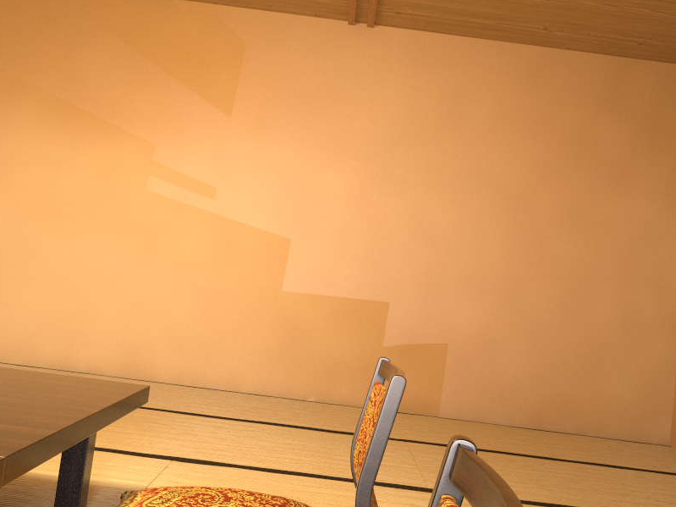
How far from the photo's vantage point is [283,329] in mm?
4850

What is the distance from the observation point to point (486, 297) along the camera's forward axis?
487cm

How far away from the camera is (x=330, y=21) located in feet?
16.3

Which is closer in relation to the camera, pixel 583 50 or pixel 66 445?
pixel 66 445

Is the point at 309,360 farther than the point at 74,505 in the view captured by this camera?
Yes

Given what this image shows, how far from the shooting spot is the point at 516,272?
4.88 m

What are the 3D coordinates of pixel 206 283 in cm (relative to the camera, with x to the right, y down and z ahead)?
(-85, 19, 486)

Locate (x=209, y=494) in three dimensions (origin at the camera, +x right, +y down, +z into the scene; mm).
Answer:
(-321, 602, 1880)

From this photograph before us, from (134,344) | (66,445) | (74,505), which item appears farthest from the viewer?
(134,344)

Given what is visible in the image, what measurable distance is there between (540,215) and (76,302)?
10.0 ft

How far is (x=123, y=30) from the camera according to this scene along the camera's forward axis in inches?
195

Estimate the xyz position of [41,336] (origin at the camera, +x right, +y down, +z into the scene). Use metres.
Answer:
(-1.91, 0.53, 4.84)

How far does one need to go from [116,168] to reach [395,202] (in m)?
1.83

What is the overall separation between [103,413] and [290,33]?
366cm

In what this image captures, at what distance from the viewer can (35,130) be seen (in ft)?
16.1

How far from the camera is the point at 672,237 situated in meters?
4.90

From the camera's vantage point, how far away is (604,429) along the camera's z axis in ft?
15.8

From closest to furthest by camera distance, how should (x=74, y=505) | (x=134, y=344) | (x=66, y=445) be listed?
1. (x=66, y=445)
2. (x=74, y=505)
3. (x=134, y=344)

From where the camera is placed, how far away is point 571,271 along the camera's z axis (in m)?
4.88

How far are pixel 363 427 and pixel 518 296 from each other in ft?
10.3

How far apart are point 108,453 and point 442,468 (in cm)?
224

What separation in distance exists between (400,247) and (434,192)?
42 cm

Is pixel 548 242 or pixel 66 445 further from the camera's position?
pixel 548 242
